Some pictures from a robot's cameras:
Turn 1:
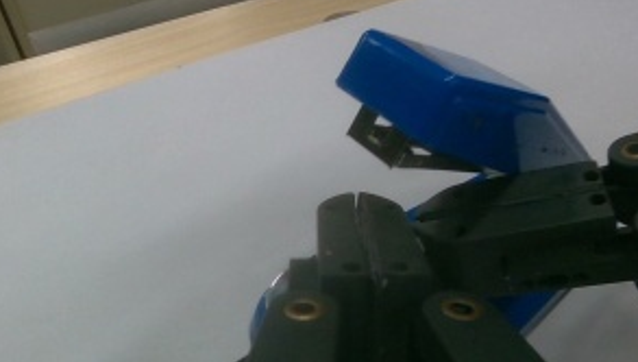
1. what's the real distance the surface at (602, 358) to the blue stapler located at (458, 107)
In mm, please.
109 millimetres
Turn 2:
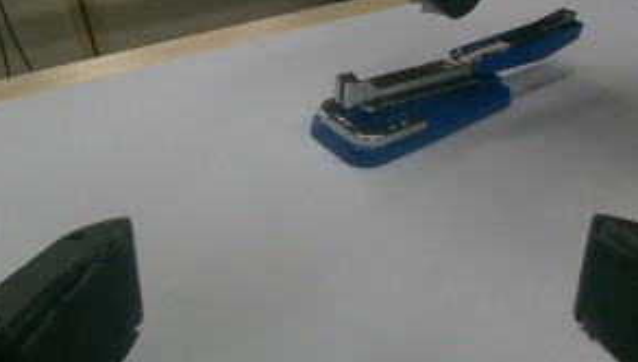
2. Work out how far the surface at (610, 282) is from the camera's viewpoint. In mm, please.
80 millimetres
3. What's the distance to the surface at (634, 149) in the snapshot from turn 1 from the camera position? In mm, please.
98 millimetres
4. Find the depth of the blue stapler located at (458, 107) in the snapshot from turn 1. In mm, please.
79 millimetres
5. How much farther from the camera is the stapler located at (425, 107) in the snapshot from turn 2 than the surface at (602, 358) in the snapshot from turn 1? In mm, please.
141 millimetres
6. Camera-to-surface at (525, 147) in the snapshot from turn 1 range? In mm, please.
97 millimetres
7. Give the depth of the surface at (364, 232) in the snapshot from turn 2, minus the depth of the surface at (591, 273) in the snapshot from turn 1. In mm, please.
124 millimetres
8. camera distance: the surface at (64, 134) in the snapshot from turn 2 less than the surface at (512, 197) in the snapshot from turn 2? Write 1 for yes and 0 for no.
0
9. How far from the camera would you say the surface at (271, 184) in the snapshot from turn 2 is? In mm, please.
245 millimetres
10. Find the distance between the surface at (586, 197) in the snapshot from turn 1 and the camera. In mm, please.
92 millimetres
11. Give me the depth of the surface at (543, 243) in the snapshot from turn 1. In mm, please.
93 millimetres
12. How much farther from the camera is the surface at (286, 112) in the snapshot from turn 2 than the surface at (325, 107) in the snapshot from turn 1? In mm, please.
74 millimetres
